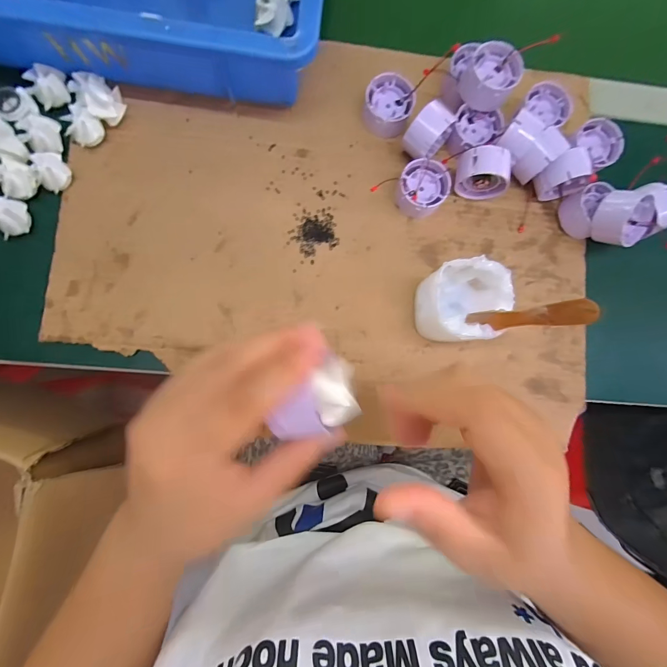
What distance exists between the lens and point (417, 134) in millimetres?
305

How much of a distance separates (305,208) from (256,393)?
0.231 meters

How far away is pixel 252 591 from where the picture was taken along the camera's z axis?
259 millimetres

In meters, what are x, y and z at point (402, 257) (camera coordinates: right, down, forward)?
(0.066, -0.073, 0.328)

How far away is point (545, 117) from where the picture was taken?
341 mm

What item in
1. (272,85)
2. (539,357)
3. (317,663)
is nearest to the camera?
(317,663)

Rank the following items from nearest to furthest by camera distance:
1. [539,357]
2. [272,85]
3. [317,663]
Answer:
[317,663]
[272,85]
[539,357]

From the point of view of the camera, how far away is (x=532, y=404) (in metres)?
0.332

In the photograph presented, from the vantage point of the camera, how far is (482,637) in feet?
0.674

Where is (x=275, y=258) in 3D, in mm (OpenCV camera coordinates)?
(-54, -71, 326)

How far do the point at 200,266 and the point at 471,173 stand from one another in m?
0.261

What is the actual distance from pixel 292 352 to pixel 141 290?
0.228m

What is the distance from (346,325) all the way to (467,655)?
0.788 ft

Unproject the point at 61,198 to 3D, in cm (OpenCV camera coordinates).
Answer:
(-24.9, -12.4, 31.5)

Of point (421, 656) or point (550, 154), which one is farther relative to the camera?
point (550, 154)

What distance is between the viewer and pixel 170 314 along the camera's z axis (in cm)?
31.6

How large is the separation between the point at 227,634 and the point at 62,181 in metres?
0.385

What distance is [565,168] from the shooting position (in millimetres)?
307

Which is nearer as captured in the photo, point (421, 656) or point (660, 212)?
point (421, 656)

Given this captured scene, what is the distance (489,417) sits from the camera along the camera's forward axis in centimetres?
32.7

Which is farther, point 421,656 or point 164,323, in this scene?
point 164,323

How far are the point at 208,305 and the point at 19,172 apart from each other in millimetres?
195

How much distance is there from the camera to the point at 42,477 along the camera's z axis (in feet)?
0.997
